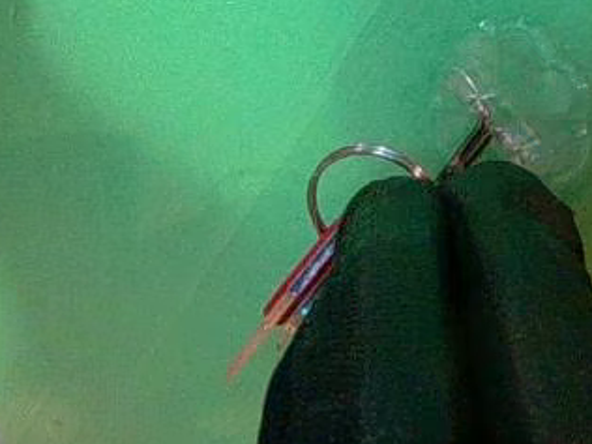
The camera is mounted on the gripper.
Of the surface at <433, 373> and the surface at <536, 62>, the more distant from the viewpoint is the surface at <536, 62>.
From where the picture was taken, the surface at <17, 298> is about 28.4 cm away.
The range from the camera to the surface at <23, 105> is 23.4 cm.
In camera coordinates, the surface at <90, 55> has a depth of 19.1 cm.
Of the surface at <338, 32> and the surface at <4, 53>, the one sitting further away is the surface at <4, 53>.
